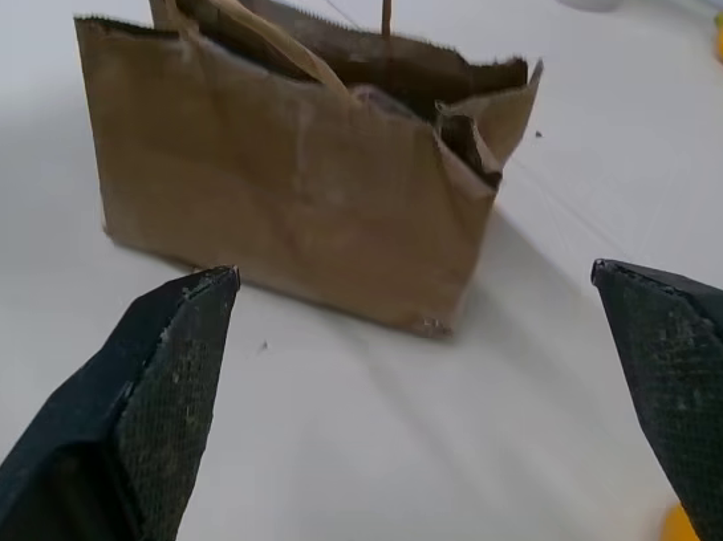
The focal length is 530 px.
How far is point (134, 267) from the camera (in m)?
0.291
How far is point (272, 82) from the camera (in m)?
0.205
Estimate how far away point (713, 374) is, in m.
0.068
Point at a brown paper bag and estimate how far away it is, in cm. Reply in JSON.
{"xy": [332, 165], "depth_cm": 22.0}
